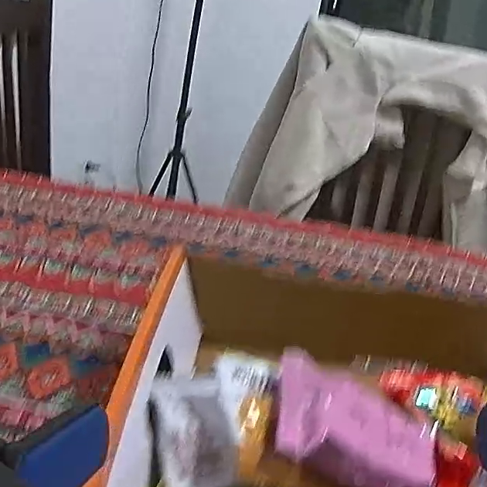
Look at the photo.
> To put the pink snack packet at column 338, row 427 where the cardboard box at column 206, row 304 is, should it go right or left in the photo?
left
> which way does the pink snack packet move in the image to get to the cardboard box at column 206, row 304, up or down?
up
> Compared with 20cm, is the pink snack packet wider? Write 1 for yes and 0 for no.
0
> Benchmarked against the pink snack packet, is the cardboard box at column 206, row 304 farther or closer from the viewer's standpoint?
farther
